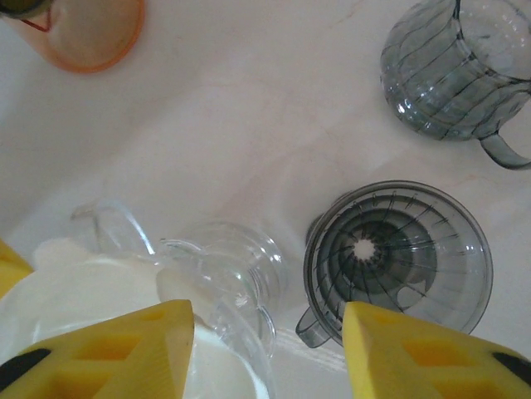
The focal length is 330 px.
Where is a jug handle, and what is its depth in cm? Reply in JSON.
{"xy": [494, 145], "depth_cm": 23.6}
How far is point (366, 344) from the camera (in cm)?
7.4
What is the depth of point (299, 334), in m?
0.206
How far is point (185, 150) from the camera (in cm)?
27.9
